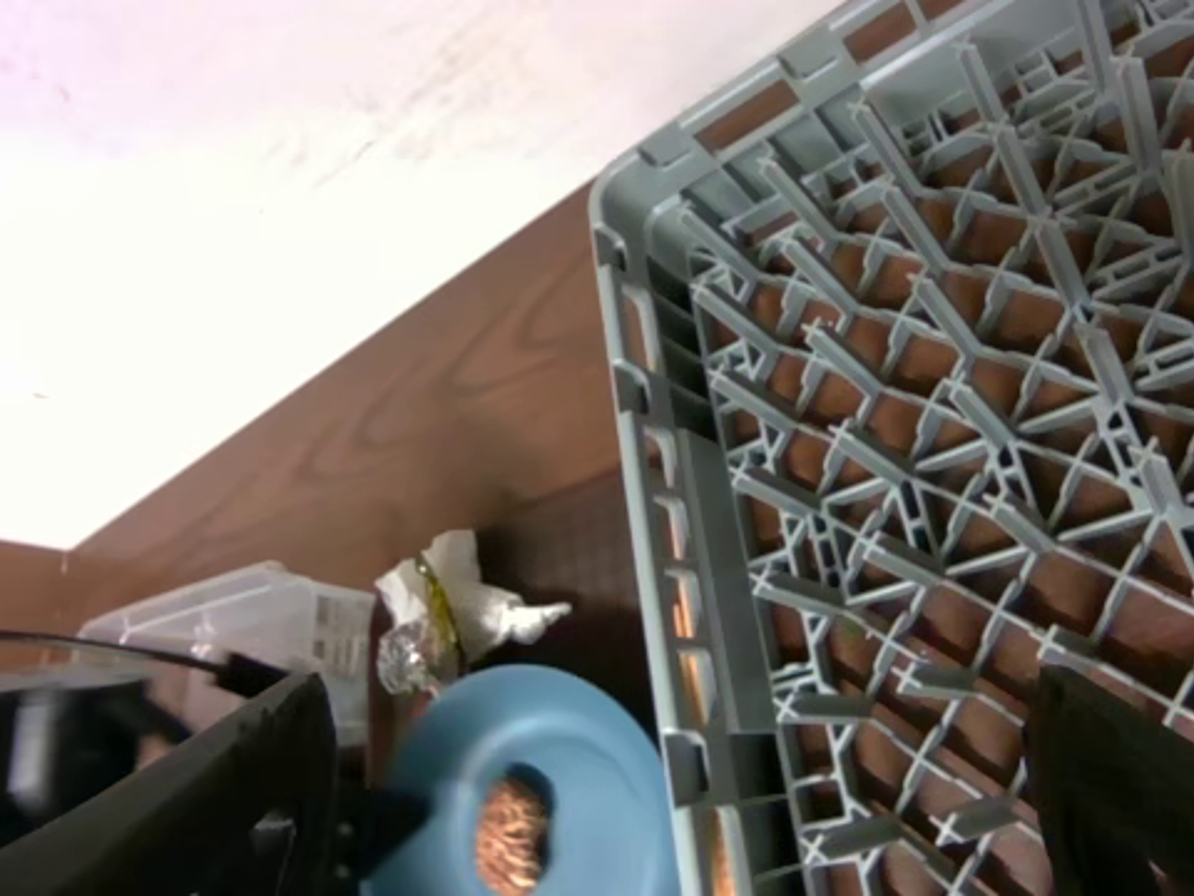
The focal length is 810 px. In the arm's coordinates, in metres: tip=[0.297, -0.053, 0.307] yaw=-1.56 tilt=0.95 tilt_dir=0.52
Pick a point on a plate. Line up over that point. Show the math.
Plate: at (523, 723)
Going straight down, the gripper lands at: (1108, 747)
Gap right in the image ≈ -0.318 m
Gap up in the image ≈ 0.014 m
Image right, in the arm's axes = (cos(yaw), sin(yaw)) = (cos(-1.56), sin(-1.56)) = (0.011, -1.000)
Image up, in the arm's axes = (-sin(yaw), cos(yaw)) = (1.000, 0.011)
Move = gap right × image right + gap up × image up = -0.318 × (0.011, -1.000) + 0.014 × (1.000, 0.011) = (0.011, 0.318) m
New position = tip + move = (0.297, -0.053) + (0.011, 0.318) = (0.308, 0.265) m
Length of the move = √(0.011² + 0.318²) = 0.318 m
Lined up to begin with (within 0.02 m)? 0.318 ≥ 0.02, so no
